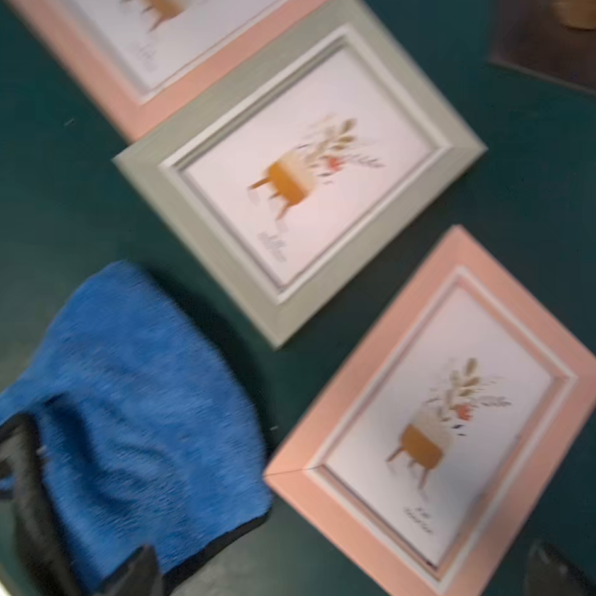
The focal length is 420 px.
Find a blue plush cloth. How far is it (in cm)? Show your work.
Pixel: (133, 398)
Edges: (44, 336), (208, 542)
Size in the image = sqrt((208 - 44)**2 + (542 - 336)**2) = 263 px
Real size ~ 13.3 cm
Distance = focal length * real size / size in the image = 420 * 13.3 / 263 = 21.2 cm
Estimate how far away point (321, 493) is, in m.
0.26
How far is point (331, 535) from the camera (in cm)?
26.0
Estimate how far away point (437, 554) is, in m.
0.27
